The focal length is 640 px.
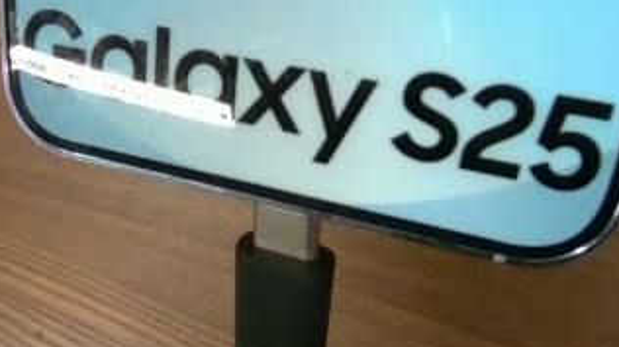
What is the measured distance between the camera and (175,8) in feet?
0.217

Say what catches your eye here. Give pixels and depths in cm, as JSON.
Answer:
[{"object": "charger plug", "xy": [283, 310], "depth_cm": 8.3}]

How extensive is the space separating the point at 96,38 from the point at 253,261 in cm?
3.4

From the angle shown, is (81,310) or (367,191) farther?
(81,310)

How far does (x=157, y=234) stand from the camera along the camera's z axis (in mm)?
369

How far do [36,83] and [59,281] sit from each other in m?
0.346

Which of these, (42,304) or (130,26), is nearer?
(130,26)

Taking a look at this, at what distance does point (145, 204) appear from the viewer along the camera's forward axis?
0.374 m

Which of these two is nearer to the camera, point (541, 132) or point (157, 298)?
point (541, 132)

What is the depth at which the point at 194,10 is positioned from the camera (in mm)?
66

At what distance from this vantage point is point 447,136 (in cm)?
6.5

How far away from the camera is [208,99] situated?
68mm

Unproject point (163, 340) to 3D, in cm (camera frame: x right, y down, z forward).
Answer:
(-8.5, 9.6, 36.1)

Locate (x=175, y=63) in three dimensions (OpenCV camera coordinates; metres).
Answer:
(-0.014, -0.012, 0.068)

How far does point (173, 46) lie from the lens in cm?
6.7

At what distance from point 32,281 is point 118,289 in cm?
6.5

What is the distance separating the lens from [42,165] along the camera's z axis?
40.1cm

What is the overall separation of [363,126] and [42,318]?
1.243 feet
